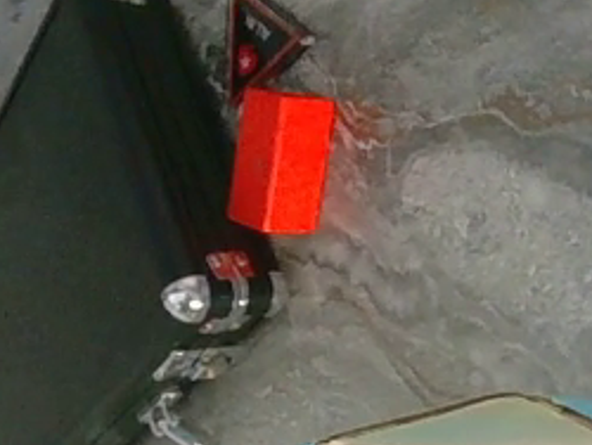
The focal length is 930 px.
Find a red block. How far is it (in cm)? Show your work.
Pixel: (282, 129)
Edge pixels: (270, 233), (291, 95)
Apparent size = √((291 - 270)² + (233 - 95)²) = 140 px
Physical size ≈ 6.0 cm
Distance = focal length × physical size / apparent size = 930 × 6.0 / 140 = 39.9 cm
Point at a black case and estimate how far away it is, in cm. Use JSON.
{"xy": [84, 247], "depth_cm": 46.1}
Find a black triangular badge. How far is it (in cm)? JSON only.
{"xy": [268, 41], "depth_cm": 43.6}
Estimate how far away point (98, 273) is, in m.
0.449
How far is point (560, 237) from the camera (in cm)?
31.7
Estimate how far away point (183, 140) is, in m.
0.444
